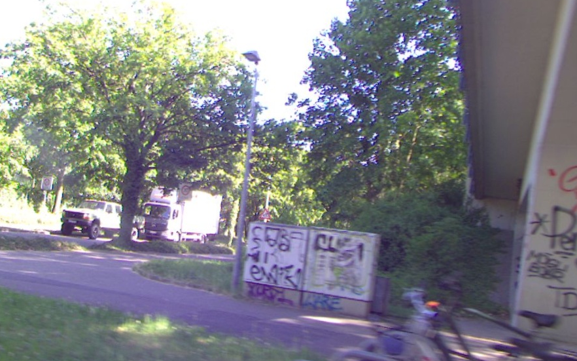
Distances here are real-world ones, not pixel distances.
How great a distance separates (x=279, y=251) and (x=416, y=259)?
4.39m

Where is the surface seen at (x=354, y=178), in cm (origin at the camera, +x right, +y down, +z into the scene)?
(206, -2, 2176)

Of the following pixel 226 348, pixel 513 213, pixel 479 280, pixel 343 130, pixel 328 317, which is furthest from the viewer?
pixel 343 130

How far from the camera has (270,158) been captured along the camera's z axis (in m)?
28.0

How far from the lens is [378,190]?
980 inches

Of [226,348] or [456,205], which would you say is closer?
[226,348]

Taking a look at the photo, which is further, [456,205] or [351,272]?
[456,205]

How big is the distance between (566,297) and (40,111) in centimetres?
1804

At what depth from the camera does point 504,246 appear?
19744 mm

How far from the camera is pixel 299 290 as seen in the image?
38.2ft

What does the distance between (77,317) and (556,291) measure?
8102mm

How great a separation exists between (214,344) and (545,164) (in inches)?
249

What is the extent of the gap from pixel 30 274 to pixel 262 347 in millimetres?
6976

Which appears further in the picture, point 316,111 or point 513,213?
point 316,111

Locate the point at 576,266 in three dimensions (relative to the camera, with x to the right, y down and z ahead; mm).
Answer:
(4567, 1376, 11202)

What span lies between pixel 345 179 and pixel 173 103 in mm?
9041

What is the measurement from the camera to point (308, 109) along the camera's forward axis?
23.2 metres

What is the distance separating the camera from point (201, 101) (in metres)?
27.5

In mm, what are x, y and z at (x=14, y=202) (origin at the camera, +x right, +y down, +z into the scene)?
(-17002, 1244, 37995)

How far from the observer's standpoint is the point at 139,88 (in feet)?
91.0

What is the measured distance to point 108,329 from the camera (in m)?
6.55

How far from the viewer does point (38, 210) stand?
4009cm

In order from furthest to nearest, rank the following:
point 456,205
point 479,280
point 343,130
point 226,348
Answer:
point 343,130 > point 456,205 > point 479,280 > point 226,348
